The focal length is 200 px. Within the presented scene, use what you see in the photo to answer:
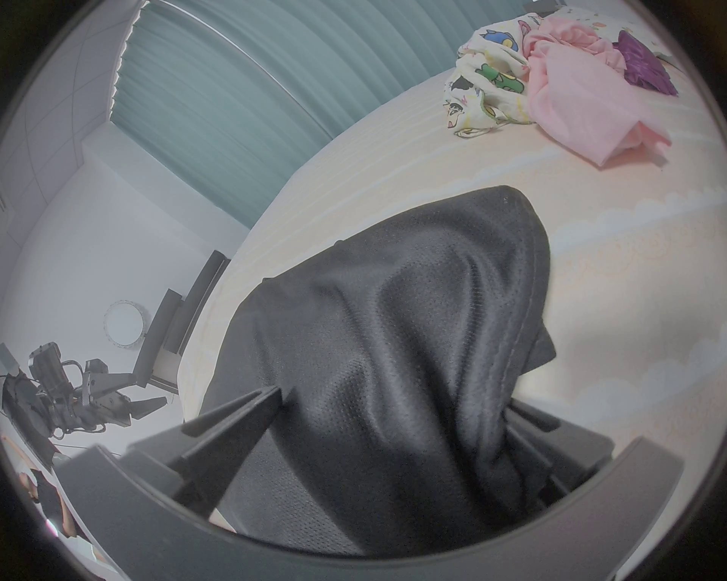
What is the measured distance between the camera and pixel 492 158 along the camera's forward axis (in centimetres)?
11.9

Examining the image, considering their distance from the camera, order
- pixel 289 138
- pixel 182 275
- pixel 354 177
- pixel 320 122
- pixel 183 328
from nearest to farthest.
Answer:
1. pixel 354 177
2. pixel 320 122
3. pixel 289 138
4. pixel 183 328
5. pixel 182 275

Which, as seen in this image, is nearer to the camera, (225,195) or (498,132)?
(498,132)

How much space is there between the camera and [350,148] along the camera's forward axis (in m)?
0.459

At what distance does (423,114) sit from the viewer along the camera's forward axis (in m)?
0.275

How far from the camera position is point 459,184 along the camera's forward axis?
12.8 centimetres

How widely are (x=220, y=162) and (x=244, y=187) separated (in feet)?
1.194

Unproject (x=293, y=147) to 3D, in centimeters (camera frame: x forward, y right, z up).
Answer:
(133.6, -57.1, 117.8)

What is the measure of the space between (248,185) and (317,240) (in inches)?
83.74

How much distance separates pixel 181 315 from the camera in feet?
5.107

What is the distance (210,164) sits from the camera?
57.74 inches

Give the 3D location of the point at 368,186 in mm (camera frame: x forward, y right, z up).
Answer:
(228, 6, 130)

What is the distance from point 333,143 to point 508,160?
100.5cm

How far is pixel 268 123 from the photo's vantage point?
1.148 metres

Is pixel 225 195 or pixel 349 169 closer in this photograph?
pixel 349 169

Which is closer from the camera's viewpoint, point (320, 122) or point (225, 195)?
point (320, 122)

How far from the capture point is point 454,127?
0.159 meters

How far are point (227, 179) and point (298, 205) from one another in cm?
201.0

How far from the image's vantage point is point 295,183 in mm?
757

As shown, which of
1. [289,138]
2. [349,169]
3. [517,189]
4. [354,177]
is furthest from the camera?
[289,138]

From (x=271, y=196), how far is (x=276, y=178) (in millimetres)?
245

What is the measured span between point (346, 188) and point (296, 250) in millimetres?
118

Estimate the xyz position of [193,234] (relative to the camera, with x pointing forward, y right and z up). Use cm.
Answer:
(174.3, -191.0, 64.0)
